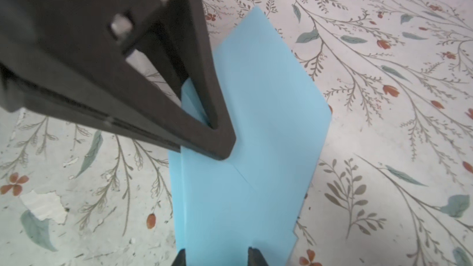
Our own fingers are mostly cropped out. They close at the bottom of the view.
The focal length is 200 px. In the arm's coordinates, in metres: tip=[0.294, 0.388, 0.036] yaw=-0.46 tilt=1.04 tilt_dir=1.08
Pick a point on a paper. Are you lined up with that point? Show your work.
Paper: at (269, 115)
Spot straight below the gripper: (217, 260)
Offset right in the image ~ 0.037 m
Offset up in the image ~ 0.085 m
Image right, in the arm's axes = (cos(yaw), sin(yaw)) = (cos(-0.46), sin(-0.46)) = (0.896, -0.444)
Image up, in the arm's axes = (-sin(yaw), cos(yaw)) = (0.444, 0.896)
Move = offset right * image right + offset up * image up = 0.037 * (0.896, -0.444) + 0.085 * (0.444, 0.896) = (0.071, 0.060) m
Target = tip + move = (0.294, 0.388) + (0.071, 0.060) = (0.365, 0.448) m
Length of the move = sqrt(0.071**2 + 0.060**2) = 0.093 m
Lined up (within 0.02 m)? 0.093 >= 0.02, so no
